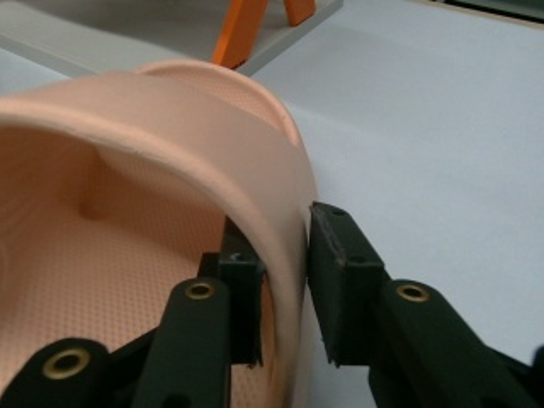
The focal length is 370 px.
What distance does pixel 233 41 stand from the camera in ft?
0.727

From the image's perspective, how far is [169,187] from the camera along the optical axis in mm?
166

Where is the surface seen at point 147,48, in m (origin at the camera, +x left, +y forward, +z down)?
(0.089, 0.256, -0.110)

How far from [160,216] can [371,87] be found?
17.5cm

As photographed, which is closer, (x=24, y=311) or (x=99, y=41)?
(x=24, y=311)

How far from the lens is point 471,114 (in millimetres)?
244

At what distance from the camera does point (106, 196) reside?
0.158 metres

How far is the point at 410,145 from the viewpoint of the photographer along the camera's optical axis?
217mm

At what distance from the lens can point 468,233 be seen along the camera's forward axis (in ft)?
0.567

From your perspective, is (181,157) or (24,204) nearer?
(181,157)

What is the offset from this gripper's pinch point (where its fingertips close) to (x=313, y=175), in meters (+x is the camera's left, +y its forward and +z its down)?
(-0.019, 0.074, -0.021)

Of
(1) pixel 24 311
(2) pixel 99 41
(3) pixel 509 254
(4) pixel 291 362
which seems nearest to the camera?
(4) pixel 291 362

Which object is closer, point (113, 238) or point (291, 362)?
point (291, 362)

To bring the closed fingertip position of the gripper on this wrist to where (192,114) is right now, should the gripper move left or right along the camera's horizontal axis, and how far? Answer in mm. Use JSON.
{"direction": "left", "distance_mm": 19}

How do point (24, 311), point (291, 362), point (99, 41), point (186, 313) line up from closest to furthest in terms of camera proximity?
point (186, 313) → point (291, 362) → point (24, 311) → point (99, 41)

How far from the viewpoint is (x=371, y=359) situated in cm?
7.2

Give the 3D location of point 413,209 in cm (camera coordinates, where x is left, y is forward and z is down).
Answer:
(-6.7, 18.1, 0.3)

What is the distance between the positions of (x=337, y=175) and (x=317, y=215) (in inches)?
4.09

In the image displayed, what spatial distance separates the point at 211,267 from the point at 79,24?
0.286 m

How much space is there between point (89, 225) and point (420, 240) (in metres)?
0.143

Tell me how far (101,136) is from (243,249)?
0.036 meters

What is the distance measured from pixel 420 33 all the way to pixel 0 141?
34.1cm

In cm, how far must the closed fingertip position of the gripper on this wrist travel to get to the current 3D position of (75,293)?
7.4

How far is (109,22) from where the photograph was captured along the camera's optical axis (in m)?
0.283

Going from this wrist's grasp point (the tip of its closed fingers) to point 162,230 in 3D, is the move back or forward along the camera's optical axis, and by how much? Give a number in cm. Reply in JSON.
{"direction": "forward", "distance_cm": 4.8}

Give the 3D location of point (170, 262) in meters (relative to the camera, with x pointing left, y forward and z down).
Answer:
(0.043, 0.156, 0.025)

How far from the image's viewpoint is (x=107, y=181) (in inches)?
6.24
